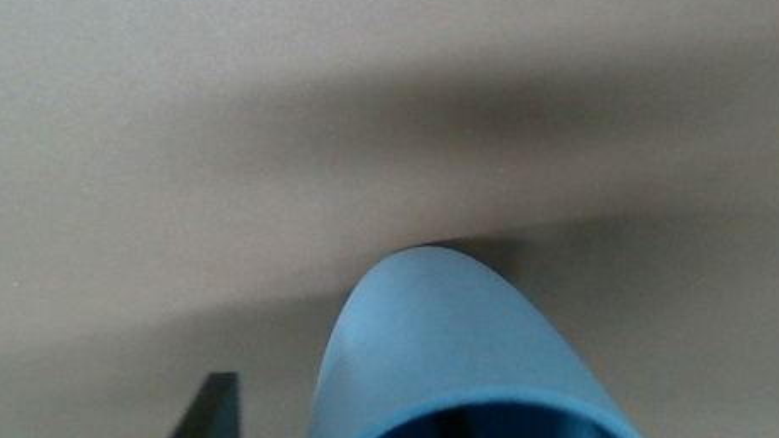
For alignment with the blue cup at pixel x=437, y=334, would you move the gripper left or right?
right

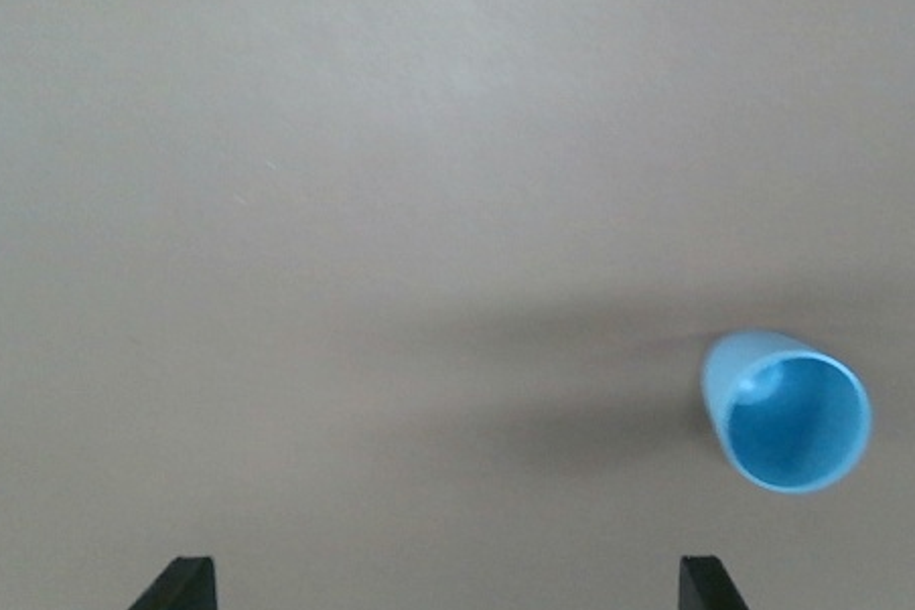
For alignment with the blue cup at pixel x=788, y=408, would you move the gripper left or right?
right

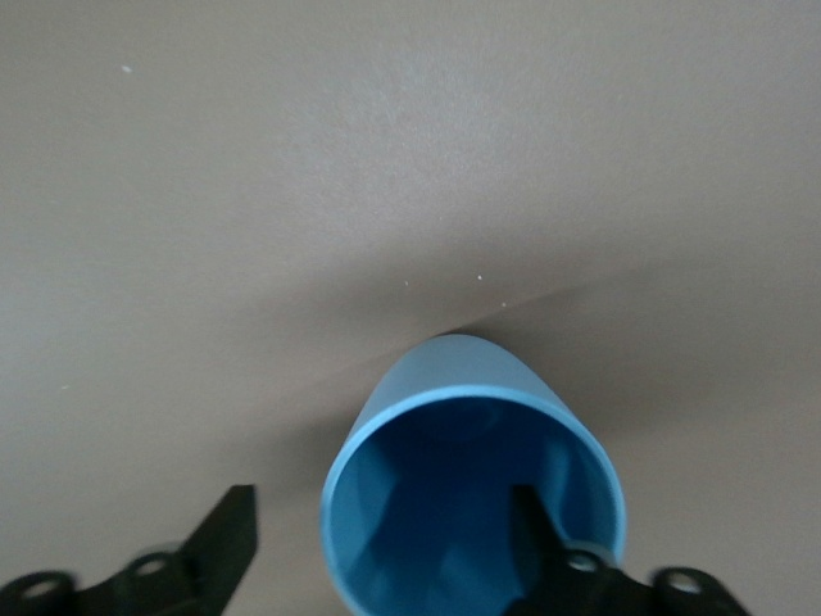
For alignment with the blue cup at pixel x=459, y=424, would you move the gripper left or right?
right

